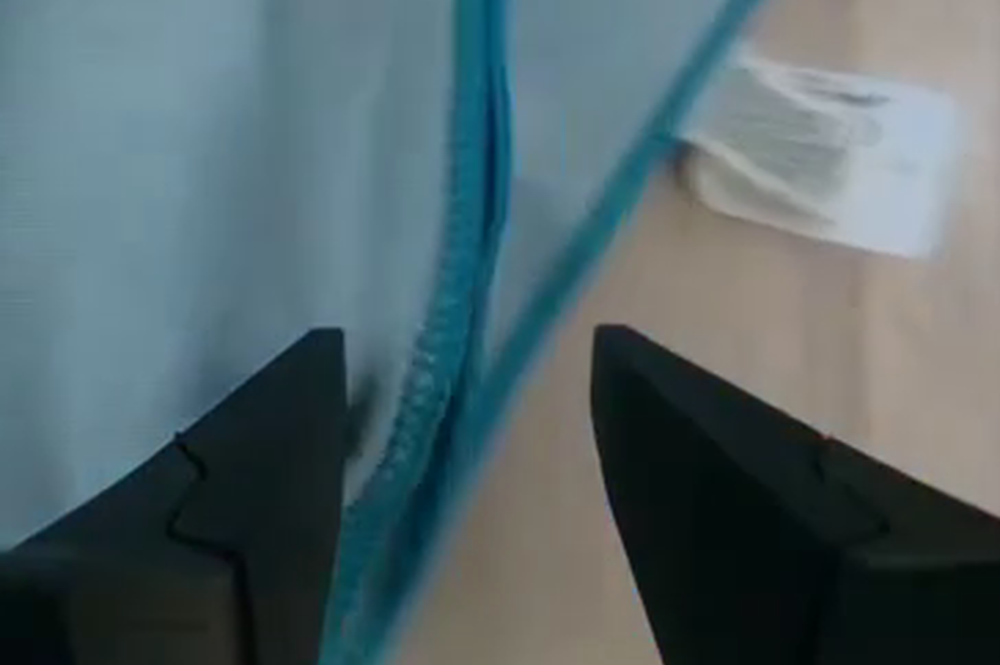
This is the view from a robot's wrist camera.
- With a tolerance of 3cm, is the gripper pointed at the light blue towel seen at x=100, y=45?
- No.
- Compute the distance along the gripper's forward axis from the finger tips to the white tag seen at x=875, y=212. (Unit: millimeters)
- 78mm.
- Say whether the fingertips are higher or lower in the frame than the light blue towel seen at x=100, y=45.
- Lower.
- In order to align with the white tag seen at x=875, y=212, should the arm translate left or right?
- Right.
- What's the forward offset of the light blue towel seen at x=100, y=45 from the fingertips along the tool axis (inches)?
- 1.5in.
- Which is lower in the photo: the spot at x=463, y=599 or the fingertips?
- The spot at x=463, y=599.
